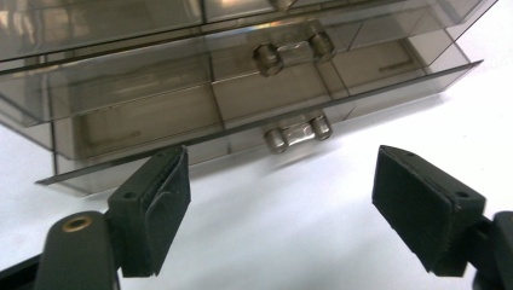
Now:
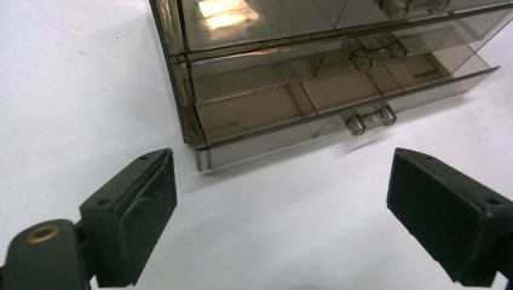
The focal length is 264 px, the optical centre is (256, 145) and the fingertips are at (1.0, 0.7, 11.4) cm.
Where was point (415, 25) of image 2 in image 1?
[359, 8]
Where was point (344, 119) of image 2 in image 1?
[263, 132]
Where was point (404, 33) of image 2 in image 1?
[339, 19]
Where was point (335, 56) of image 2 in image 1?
[231, 55]
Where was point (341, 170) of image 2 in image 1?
[268, 190]
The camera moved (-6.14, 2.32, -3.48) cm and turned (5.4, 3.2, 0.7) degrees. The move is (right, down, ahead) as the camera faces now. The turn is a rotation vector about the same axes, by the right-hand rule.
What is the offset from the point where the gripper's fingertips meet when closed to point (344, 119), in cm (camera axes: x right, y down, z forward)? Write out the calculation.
In image 1: (263, 132)
Lens distortion: small
With the camera's turn undone = (263, 132) rotated by (-5.4, -3.2, -0.7) degrees = (248, 157)
Parallax in x = 248 - 344 = -96 px
Pixels from centre = 248 - 256 = -8 px
Depth = (focal length × move right - pixels from centre × move ahead) / parallax = (264 × (-6.14) - (-8) × (-3.48)) / (-96) = (-1620.96 - 27.84) / (-96) = -1648.8 / (-96) = 17.2 cm
Right of the camera = (x - centre x) × depth / focal length = (344 - 256) × 17.2 / 264 = 5.7 cm
Down from the camera = (y - centre y) × depth / focal length = (119 - 145) × 17.2 / 264 = -1.7 cm
From the fingertips = (right, down, depth) - fingertips = (5.7, -1.7, 17.2) - (1.0, 0.7, 11.4) = (4.7, -2.4, 5.8) cm
Between the fingers? no
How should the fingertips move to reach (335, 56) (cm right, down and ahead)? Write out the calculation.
In image 1: (231, 55)
Lens distortion: small
With the camera's turn undone = (231, 55) rotated by (-5.4, -3.2, -0.7) degrees = (216, 82)
Parallax in x = 216 - 335 = -119 px
Pixels from centre = 216 - 256 = -40 px
Depth = (focal length × move right - pixels from centre × move ahead) / parallax = (264 × (-6.14) - (-40) × (-3.48)) / (-119) = (-1620.96 - 139.2) / (-119) = -1760.16 / (-119) = 14.8 cm
Right of the camera = (x - centre x) × depth / focal length = (335 - 256) × 14.8 / 264 = 4.4 cm
Down from the camera = (y - centre y) × depth / focal length = (56 - 145) × 14.8 / 264 = -5.0 cm
From the fingertips = (right, down, depth) - fingertips = (4.4, -5.0, 14.8) - (1.0, 0.7, 11.4) = (3.4, -5.7, 3.4) cm
Between the fingers? no
